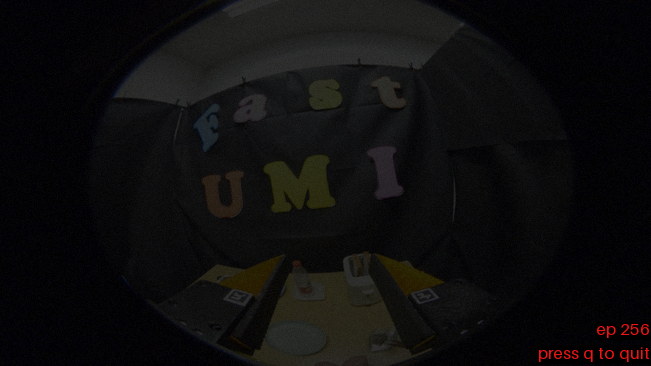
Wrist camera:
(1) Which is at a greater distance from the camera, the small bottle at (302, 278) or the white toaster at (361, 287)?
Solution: small bottle
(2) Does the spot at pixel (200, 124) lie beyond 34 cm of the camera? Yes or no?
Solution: yes
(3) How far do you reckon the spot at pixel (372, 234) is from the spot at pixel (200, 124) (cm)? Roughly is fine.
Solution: 145
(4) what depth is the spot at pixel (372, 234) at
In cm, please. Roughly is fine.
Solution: 82
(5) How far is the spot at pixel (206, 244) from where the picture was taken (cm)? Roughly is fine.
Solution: 80
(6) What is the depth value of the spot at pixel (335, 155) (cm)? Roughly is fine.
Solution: 83
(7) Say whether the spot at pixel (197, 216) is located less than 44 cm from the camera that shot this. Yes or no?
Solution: no
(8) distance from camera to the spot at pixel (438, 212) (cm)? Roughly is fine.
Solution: 77
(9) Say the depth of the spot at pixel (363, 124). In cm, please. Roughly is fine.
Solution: 82
